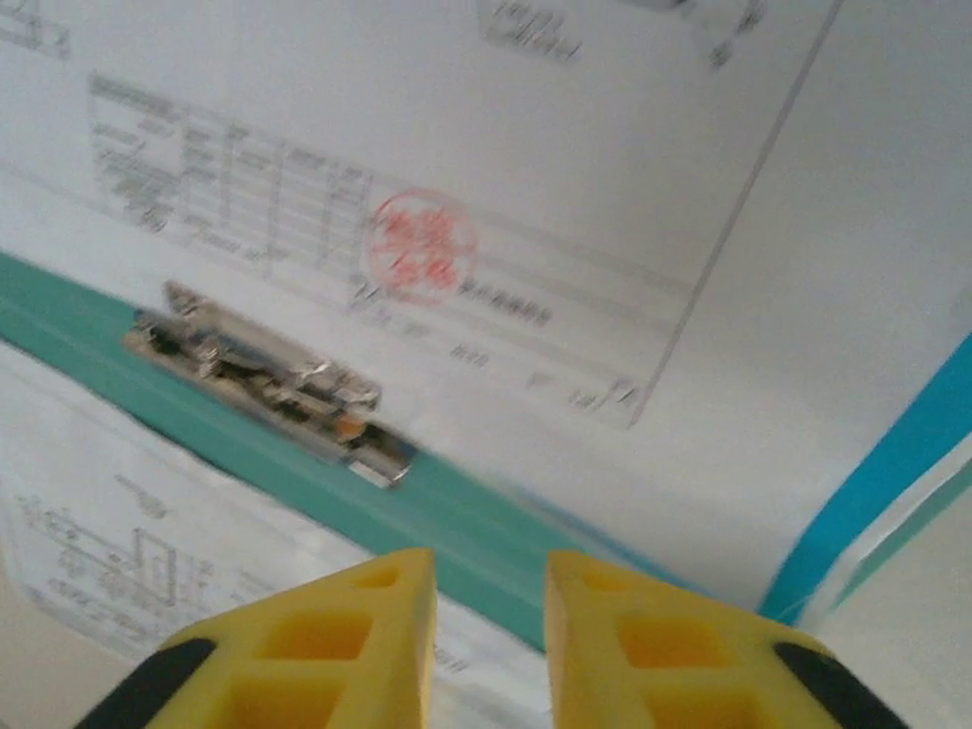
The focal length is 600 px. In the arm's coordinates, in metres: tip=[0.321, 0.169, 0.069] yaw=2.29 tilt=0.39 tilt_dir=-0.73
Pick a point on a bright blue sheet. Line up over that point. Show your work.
Bright blue sheet: at (896, 463)
Spot straight below the gripper: (574, 414)
Gap right in the picture ≈ 0.061 m
Gap up in the picture ≈ 0.005 m, ignoring height (the point only appears below the landing spot because of the viewpoint)
Picture right, in the arm's axes = (cos(yaw), sin(yaw)) = (cos(2.29), sin(2.29)) = (-0.659, 0.752)
Picture up, in the arm's axes = (-sin(yaw), cos(yaw)) = (-0.752, -0.659)
Move = gap right × picture right + gap up × picture up = 0.061 × (-0.659, 0.752) + 0.005 × (-0.752, -0.659) = (-0.044, 0.043) m
Target = tip + move = (0.321, 0.169) + (-0.044, 0.043) = (0.277, 0.212) m
Distance to move = √((-0.044)² + 0.043²) = 0.062 m
Lined up to begin with (within 0.02 m)? 0.062 ≥ 0.02, so no
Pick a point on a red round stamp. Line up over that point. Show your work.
Red round stamp: at (418, 243)
Spot straight below the gripper: (574, 414)
Gap right in the picture ≈ -0.037 m
Gap up in the picture ≈ 0.035 m
Picture right, in the arm's axes = (cos(yaw), sin(yaw)) = (cos(2.29), sin(2.29)) = (-0.659, 0.752)
Picture up, in the arm's axes = (-sin(yaw), cos(yaw)) = (-0.752, -0.659)
Move = gap right × picture right + gap up × picture up = -0.037 × (-0.659, 0.752) + 0.035 × (-0.752, -0.659) = (-0.002, -0.051) m
Target = tip + move = (0.321, 0.169) + (-0.002, -0.051) = (0.319, 0.118) m
Distance to move = √((-0.002)² + (-0.051)²) = 0.051 m
Lined up to begin with (within 0.02 m)? 0.051 ≥ 0.02, so no
